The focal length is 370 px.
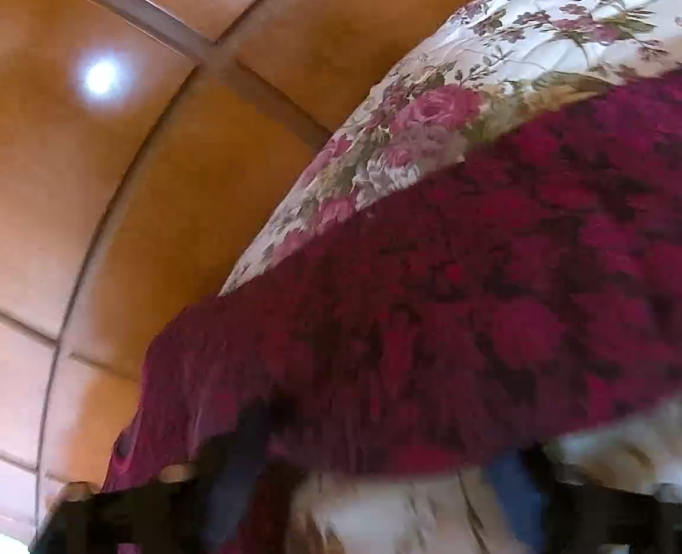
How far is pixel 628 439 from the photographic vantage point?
0.250 feet

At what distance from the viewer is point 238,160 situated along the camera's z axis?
36.2 cm

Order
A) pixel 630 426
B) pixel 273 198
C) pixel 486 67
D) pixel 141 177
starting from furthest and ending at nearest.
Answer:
pixel 273 198 > pixel 141 177 > pixel 486 67 > pixel 630 426

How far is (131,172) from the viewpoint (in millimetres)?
331

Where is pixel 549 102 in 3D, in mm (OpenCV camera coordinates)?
(108, -96, 156)

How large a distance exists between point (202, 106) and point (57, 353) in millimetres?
399

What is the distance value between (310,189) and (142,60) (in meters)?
0.222

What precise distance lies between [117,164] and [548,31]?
404 millimetres

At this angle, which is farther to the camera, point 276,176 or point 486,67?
point 276,176

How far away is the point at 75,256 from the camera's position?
0.354m

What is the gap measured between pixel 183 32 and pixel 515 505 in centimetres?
40.6

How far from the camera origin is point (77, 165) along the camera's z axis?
0.303m

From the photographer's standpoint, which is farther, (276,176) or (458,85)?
(276,176)

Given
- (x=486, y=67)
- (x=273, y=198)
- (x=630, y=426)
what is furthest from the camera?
(x=273, y=198)

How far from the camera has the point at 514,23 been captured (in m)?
0.211

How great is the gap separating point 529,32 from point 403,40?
168 mm

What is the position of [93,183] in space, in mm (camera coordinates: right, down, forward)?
(-268, -106, 321)

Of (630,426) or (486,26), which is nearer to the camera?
(630,426)

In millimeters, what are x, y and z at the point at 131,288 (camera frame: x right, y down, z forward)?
(-261, 9, 403)

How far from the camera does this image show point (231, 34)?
0.940ft

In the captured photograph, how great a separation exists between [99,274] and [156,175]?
0.476ft

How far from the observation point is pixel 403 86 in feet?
0.889

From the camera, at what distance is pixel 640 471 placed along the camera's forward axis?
0.068 meters
